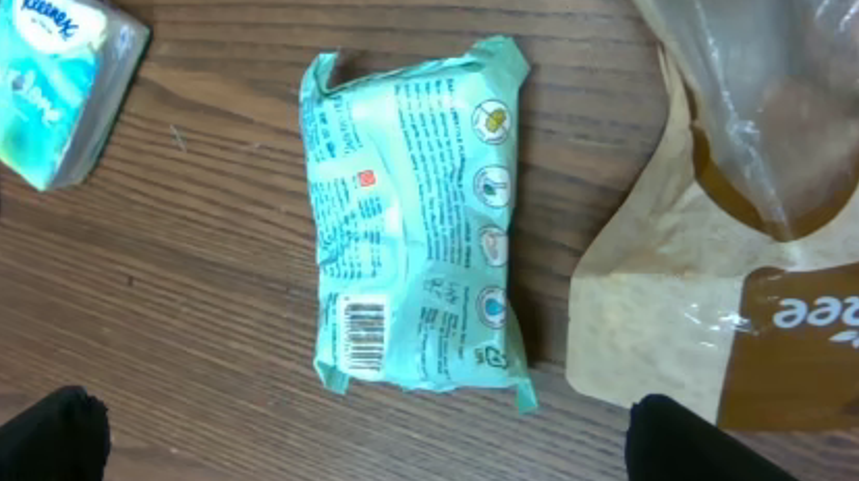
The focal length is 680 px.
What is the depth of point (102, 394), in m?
0.299
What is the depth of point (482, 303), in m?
0.203
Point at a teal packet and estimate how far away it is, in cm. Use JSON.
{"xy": [411, 148], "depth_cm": 20.4}
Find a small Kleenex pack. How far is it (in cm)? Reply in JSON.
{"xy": [65, 46], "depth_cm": 24.9}
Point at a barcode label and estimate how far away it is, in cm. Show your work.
Location: (366, 314)
Opposite edges: (363, 297), (363, 376)
Apparent size = 376 − 297 = 79 px
Real size ≈ 2.8 cm
Depth = focal length × real size ÷ apparent size = 680 × 2.8 ÷ 79 = 24.1 cm
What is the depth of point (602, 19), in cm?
21.0
